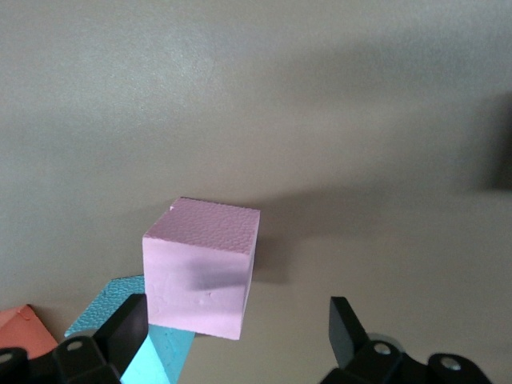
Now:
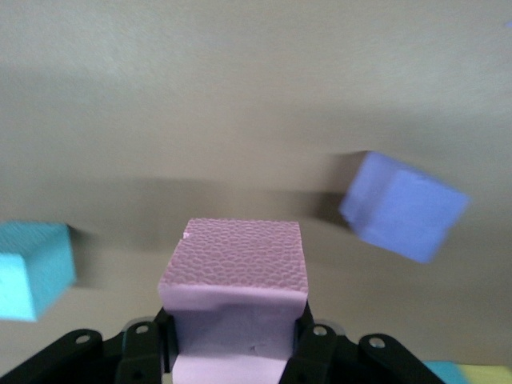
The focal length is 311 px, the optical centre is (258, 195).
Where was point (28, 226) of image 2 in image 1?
[136, 283]
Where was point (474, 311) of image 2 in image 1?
out of view
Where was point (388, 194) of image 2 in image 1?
out of view
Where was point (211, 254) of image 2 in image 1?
moved
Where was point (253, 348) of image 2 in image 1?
moved
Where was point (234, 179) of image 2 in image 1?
[367, 167]
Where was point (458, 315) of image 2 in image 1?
out of view
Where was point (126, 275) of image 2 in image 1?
[254, 314]
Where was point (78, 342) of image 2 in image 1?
on the gripper
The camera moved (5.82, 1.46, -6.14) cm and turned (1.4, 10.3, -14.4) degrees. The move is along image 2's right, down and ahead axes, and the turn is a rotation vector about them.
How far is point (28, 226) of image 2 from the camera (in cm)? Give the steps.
Match in image 1: (136, 283)
Lens distortion: small
Corrected for the turn = (136, 283) rotated by (-1.4, -10.3, 14.4) degrees = (43, 256)
Parallax in y = 256 - 226 = 30 px
Pixels from centre = 256 - 195 = 61 px
Depth = (focal length * move down - pixels from centre * move ahead) / parallax = (311 * 1.46 - 61 * (-6.14)) / 30 = (454.06 - (-374.54)) / 30 = 828.6 / 30 = 27.6 cm
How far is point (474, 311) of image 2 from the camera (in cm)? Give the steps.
Match in image 1: out of view, so can't triangulate
Depth: about 32.4 cm
